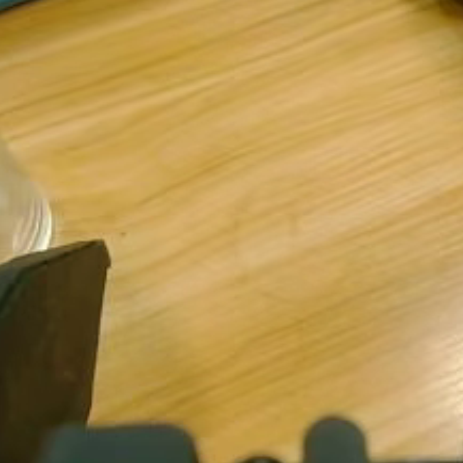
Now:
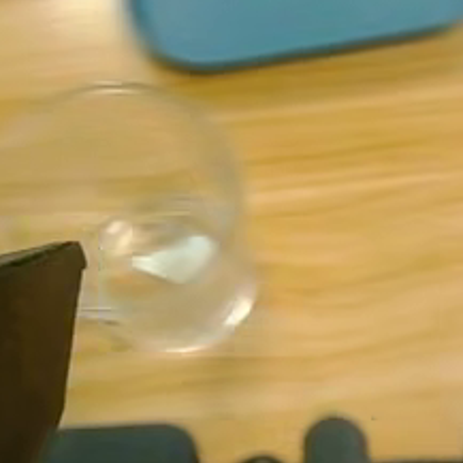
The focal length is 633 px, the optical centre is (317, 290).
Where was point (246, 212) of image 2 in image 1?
[25, 155]
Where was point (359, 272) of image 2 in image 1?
[149, 186]
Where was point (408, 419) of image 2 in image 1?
[224, 306]
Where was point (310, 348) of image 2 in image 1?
[119, 267]
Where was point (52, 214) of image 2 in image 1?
out of view
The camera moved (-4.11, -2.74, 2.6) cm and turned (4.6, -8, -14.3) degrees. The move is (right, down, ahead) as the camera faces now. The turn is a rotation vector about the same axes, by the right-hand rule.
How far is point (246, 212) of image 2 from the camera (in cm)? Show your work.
Match in image 1: (25, 155)
Lens distortion: small
Corrected for the turn = (25, 155) rotated by (-4.6, 8, 14.3) degrees = (162, 159)
Parallax in x = 162 − 246 = -84 px
Pixels from centre = 162 − 317 = -155 px
Depth = (focal length × move right − pixels from centre × move ahead) ÷ parallax = (633 × (-4.11) − (-155) × 2.6) ÷ (-84) = (-2601.63 − (-403)) ÷ (-84) = -2198.63 ÷ (-84) = 26.2 cm
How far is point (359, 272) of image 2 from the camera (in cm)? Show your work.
Match in image 1: (149, 186)
Lens distortion: small
Corrected for the turn = (149, 186) rotated by (-4.6, 8, 14.3) degrees = (265, 213)
Parallax in x = 265 − 359 = -94 px
Pixels from centre = 265 − 317 = -52 px
Depth = (focal length × move right − pixels from centre × move ahead) ÷ parallax = (633 × (-4.11) − (-52) × 2.6) ÷ (-94) = (-2601.63 − (-135.2)) ÷ (-94) = -2466.43 ÷ (-94) = 26.2 cm
